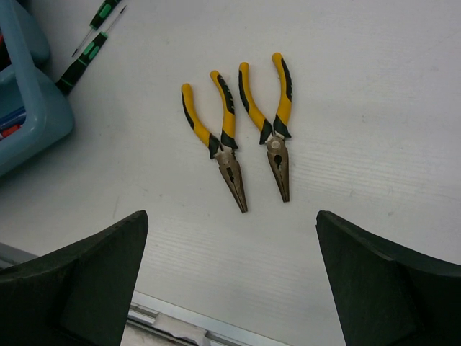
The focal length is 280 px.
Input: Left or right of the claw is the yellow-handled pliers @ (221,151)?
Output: For the yellow-handled pliers @ (221,151), it's left.
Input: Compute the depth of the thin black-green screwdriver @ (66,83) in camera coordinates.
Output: 15 inches, roughly.
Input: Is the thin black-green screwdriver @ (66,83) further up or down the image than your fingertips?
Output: In the image, the thin black-green screwdriver @ (66,83) appears further up.
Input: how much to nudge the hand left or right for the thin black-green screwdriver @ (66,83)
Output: About 9 inches left, I think.
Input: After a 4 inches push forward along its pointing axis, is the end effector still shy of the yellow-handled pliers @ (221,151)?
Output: yes
